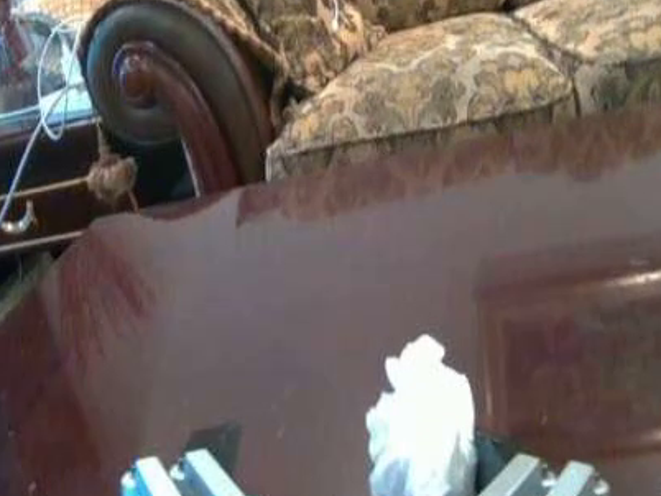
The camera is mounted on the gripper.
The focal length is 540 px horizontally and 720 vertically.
**Question:** Let me know the depth of the spot at pixel (485, 9). [centimetres] Round it. Say it as you would aloud.
**Answer:** one hundred thirty-four centimetres

**Question:** Let me know the depth of the spot at pixel (336, 30). [centimetres] Round it. Say it as you would aloud.
**Answer:** one hundred eleven centimetres

**Question:** Let me know the depth of the spot at pixel (324, 316). [centimetres] Round it. Say it as you would aloud.
**Answer:** thirty-four centimetres

